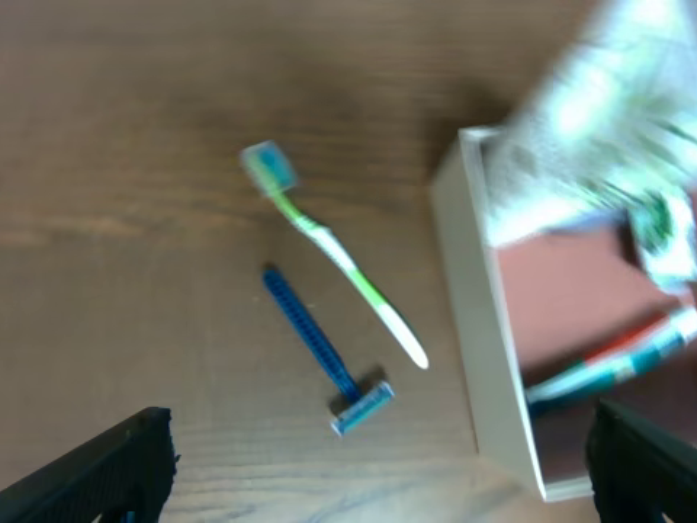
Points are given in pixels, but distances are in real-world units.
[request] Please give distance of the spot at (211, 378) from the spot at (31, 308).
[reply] approx. 125 mm
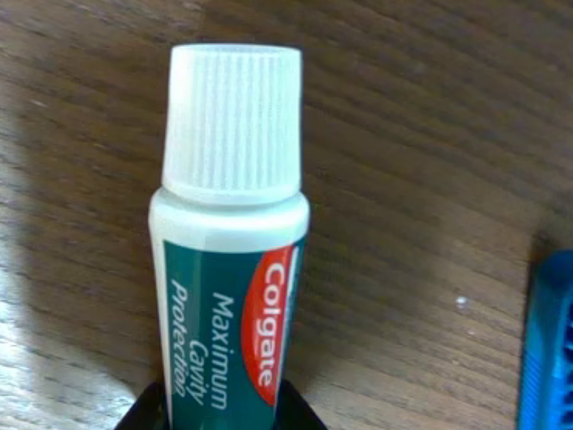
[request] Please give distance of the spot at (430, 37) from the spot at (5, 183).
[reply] approx. 70 mm
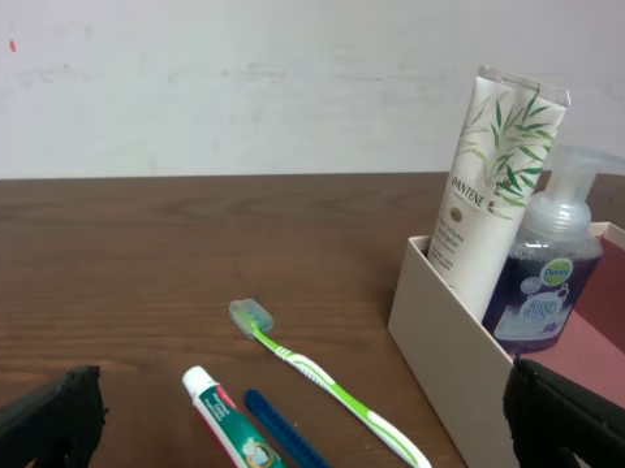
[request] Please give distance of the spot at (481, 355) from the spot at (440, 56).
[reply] approx. 477 mm
